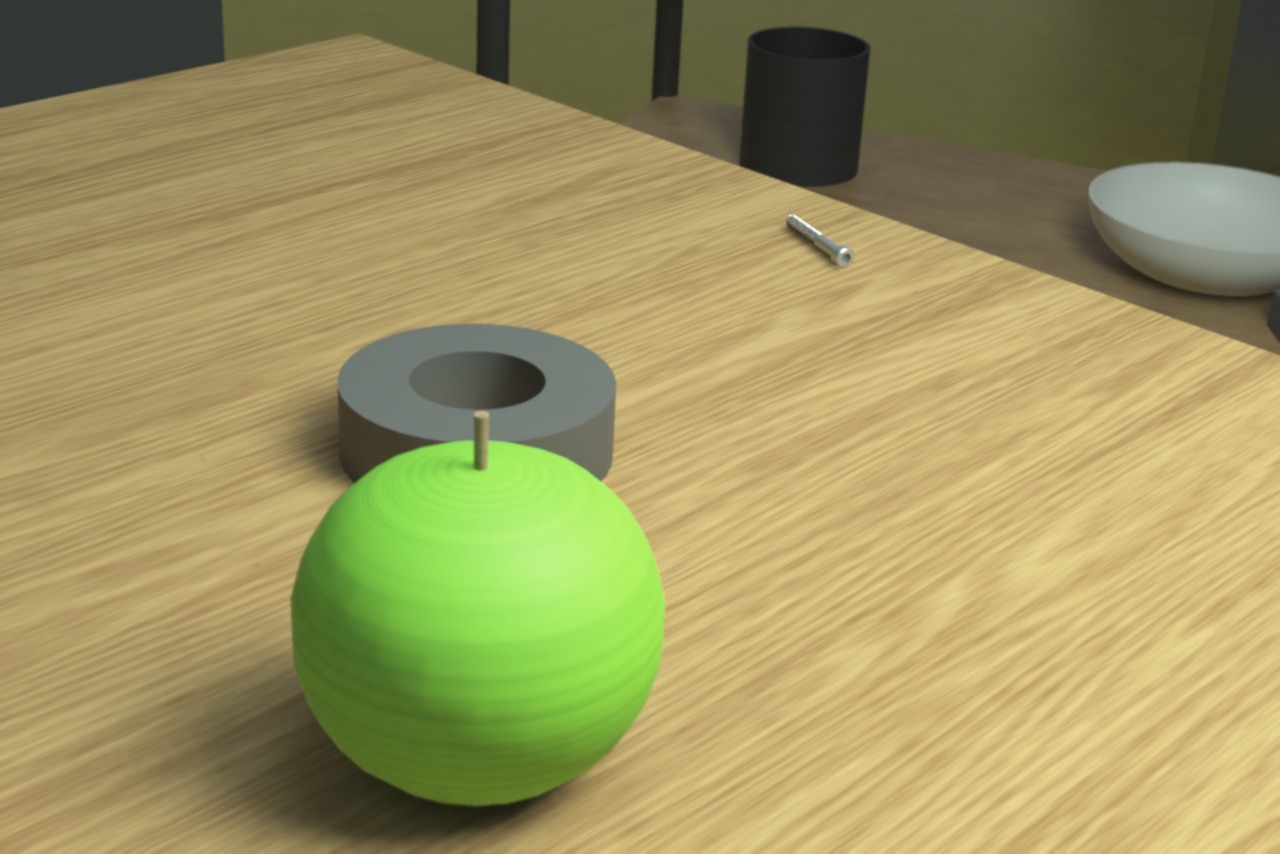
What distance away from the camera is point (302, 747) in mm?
366

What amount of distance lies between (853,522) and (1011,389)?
8.9cm

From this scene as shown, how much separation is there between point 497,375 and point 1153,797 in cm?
19.2

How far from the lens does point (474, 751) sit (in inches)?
12.76

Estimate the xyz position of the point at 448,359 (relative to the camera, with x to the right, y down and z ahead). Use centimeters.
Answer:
(-4.6, -1.6, 47.8)

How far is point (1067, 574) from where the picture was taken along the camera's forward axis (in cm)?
43.5

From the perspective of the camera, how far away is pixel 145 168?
2.095ft

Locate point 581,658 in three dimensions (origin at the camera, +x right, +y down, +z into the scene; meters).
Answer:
(-0.010, 0.038, 0.325)

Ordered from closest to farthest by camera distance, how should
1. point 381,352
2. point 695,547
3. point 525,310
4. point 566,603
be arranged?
point 566,603
point 695,547
point 381,352
point 525,310

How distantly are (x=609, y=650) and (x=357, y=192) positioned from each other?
33.0 centimetres

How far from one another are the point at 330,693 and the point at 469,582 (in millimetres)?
32

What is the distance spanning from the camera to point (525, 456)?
34.5cm

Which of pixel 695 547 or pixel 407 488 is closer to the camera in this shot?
pixel 407 488

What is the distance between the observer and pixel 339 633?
32.6 centimetres

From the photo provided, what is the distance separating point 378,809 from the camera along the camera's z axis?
35.0 centimetres

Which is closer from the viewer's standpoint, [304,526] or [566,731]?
[566,731]

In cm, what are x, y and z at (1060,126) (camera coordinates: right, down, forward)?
(75.1, -53.7, 354.8)

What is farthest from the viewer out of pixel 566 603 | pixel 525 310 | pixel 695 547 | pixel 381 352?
pixel 525 310

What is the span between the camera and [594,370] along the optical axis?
0.473 metres

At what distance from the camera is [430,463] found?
34.0cm

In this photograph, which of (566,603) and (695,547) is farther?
(695,547)

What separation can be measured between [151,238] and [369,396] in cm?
16.2

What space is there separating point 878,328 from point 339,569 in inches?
10.09
